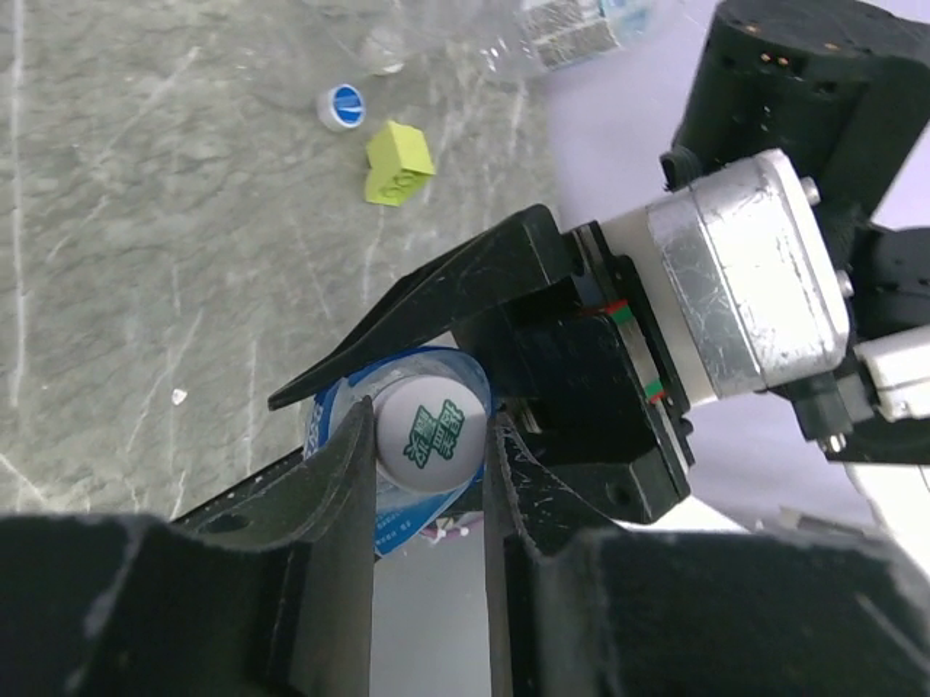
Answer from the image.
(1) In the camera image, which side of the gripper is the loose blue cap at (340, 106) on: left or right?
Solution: Left.
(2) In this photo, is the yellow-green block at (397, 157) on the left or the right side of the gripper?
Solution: Left.
